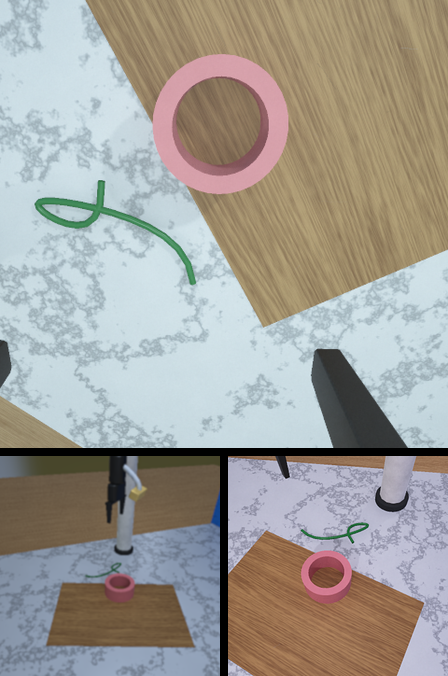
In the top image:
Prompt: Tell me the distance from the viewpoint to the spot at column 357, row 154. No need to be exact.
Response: Around 14 inches.

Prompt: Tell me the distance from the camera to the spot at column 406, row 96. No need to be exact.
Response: The depth is 14 inches.

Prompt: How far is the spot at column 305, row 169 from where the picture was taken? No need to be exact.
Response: About 14 inches.

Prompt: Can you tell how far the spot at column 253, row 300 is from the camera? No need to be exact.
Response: Its depth is about 16 inches.

